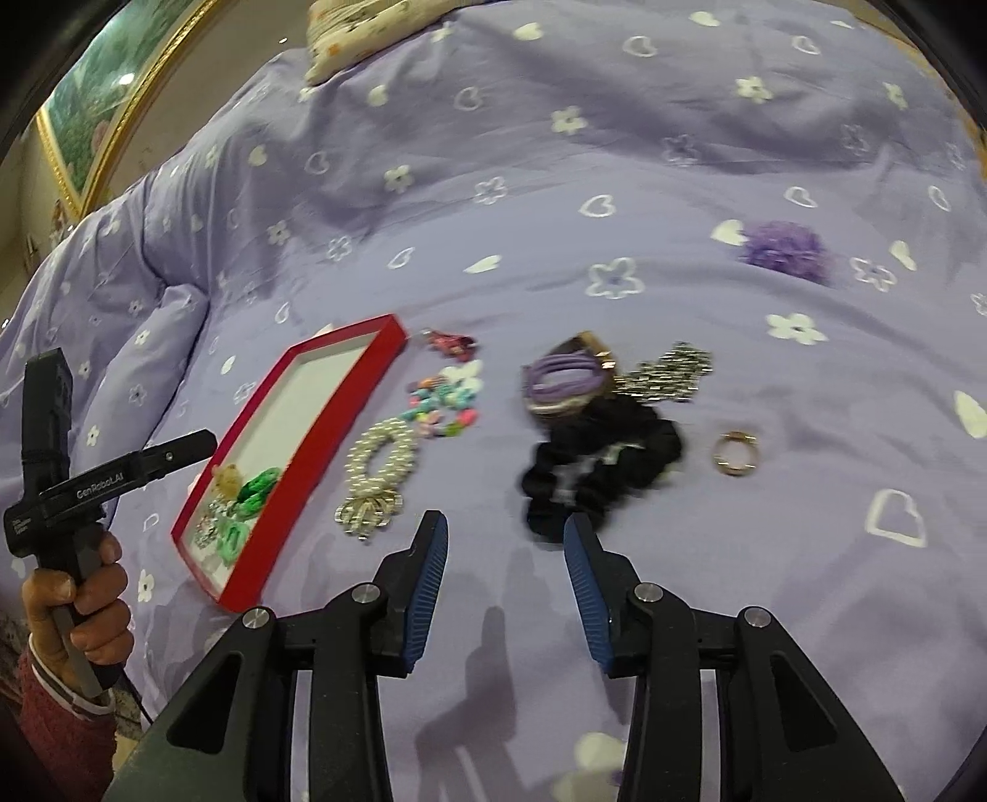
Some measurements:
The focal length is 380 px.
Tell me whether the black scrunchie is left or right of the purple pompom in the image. Left
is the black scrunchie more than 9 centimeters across No
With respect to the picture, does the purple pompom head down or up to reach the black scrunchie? Down
